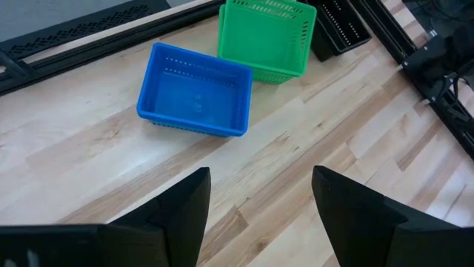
To reach the blue basket seen at (196, 88), the black basket seen at (341, 33) would have to move horizontally in the image, toward the left.
With the green basket seen at (265, 26) as the reference, the black basket seen at (341, 33) lies to the right in the picture.
For the green basket seen at (265, 26) versus the blue basket seen at (196, 88) in the camera frame, the vertical direction is up.
For the blue basket seen at (196, 88) versus the black basket seen at (341, 33) in the camera frame, the vertical direction is down.
